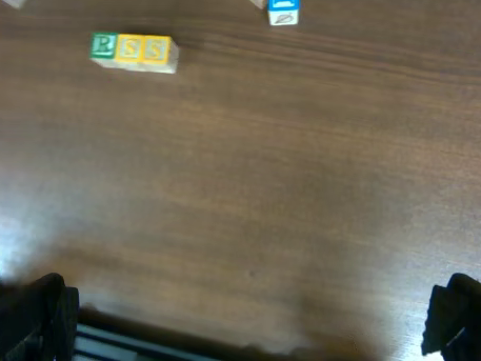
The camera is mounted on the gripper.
The yellow-faced cube at (161,51) is roughly 38 millimeters across.
Going straight from the blue-faced cube at (281,15) to the yellow-faced cube at (161,51) covers 134 millimeters.
The depth of the blue-faced cube at (281,15) is 361 millimeters.
